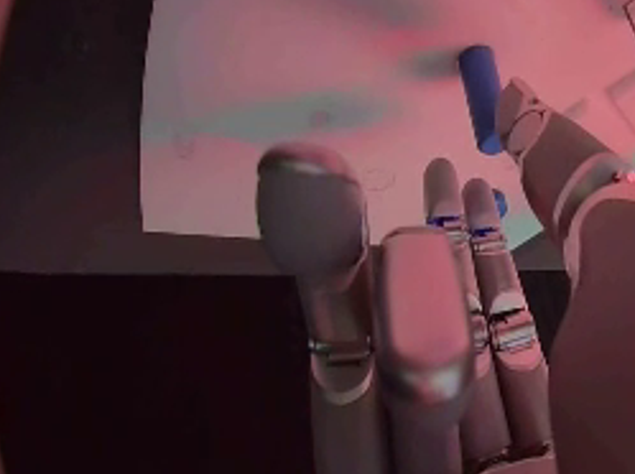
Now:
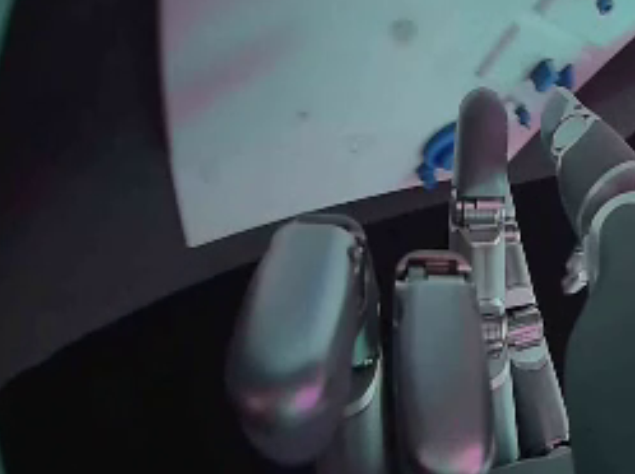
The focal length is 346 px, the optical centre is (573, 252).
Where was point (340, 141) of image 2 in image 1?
[361, 169]
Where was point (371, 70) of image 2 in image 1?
[424, 95]
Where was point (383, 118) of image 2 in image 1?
[416, 159]
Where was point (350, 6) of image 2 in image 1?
[434, 1]
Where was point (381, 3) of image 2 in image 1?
[467, 16]
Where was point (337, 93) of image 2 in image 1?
[378, 107]
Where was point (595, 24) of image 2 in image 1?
out of view
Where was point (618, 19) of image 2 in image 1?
out of view
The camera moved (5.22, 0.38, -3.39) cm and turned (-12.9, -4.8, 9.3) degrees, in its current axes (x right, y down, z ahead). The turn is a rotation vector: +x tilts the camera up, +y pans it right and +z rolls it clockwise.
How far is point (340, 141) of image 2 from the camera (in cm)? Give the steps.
In image 1: (361, 169)
Lens distortion: too large to triangulate
Depth by eye ≈ 22.6 cm
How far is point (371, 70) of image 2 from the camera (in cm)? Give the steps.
In image 1: (424, 95)
Lens distortion: too large to triangulate
Depth by eye ≈ 18.8 cm
